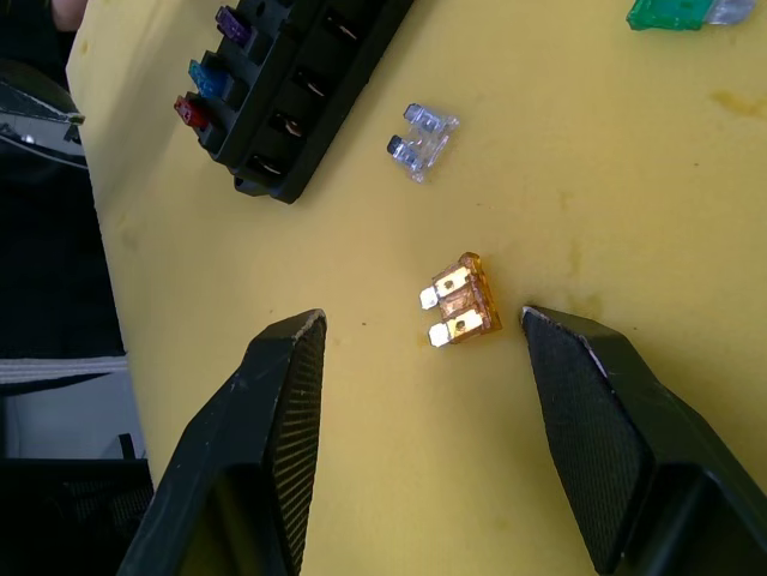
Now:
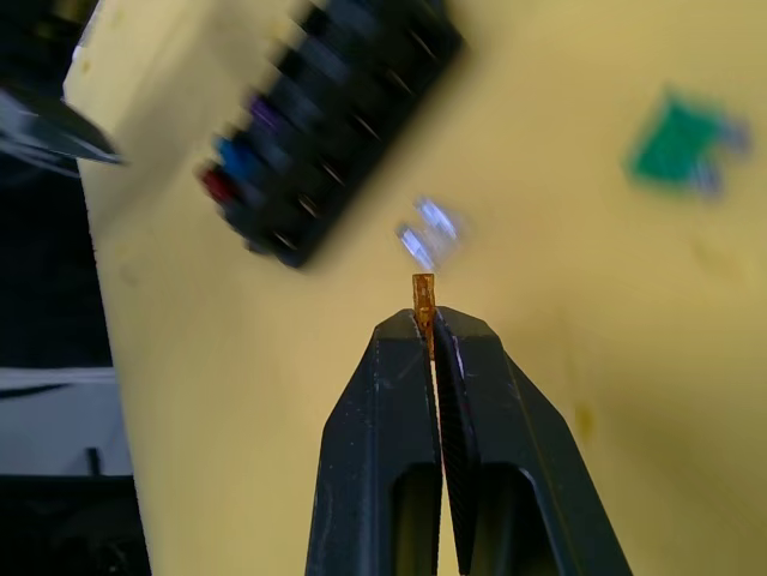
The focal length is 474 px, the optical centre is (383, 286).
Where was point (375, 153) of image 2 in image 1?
[361, 66]
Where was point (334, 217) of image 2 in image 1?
[323, 142]
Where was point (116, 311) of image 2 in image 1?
[123, 278]
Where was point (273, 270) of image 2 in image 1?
[267, 209]
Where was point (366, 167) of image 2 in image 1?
[352, 83]
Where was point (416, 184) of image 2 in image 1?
[405, 91]
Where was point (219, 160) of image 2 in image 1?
[199, 88]
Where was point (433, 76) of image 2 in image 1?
out of view
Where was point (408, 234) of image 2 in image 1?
[398, 145]
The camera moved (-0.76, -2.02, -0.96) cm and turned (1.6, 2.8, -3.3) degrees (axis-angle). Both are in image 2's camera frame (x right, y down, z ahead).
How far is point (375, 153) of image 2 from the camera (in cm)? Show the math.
Match in image 1: (361, 66)
Lens distortion: small
Corrected for the turn = (361, 66) rotated by (-1.6, -2.8, 3.3) degrees = (350, 80)
Shift in y = 80 - 153 = -73 px
Pixels from centre = 80 - 286 = -206 px
Depth = (focal length * move down - pixels from centre * move ahead) / shift = (474 * (-2.02) - (-206) * (-0.96)) / (-73) = (-957.48 - 197.76) / (-73) = -1155.24 / (-73) = 15.8 cm
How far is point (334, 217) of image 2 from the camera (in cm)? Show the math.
Match in image 1: (323, 142)
Lens distortion: small
Corrected for the turn = (323, 142) rotated by (-1.6, -2.8, 3.3) degrees = (308, 152)
Shift in y = 152 - 217 = -65 px
Pixels from centre = 152 - 286 = -134 px
Depth = (focal length * move down - pixels from centre * move ahead) / shift = (474 * (-2.02) - (-134) * (-0.96)) / (-65) = (-957.48 - 128.64) / (-65) = -1086.12 / (-65) = 16.7 cm
